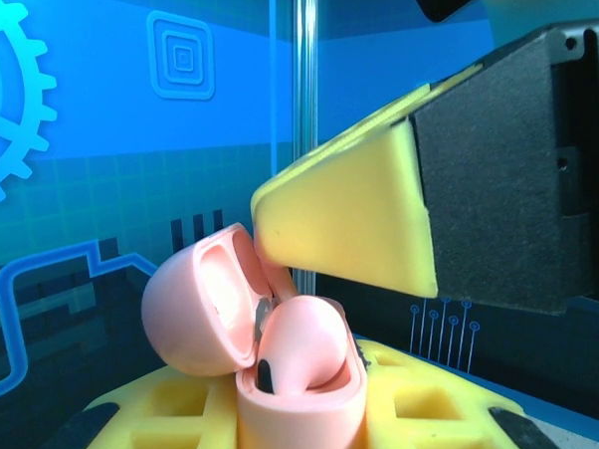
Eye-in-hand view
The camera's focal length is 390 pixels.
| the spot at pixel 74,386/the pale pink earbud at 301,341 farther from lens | The spot at pixel 74,386 |
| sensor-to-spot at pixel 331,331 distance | 6.2 cm |
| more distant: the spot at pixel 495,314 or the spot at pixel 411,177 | The spot at pixel 495,314 |
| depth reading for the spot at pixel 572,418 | 60.4 cm |
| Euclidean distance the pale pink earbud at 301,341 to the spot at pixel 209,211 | 61.3 cm |
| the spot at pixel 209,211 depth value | 65.4 cm |
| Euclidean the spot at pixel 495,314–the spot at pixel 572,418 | 18.4 cm |
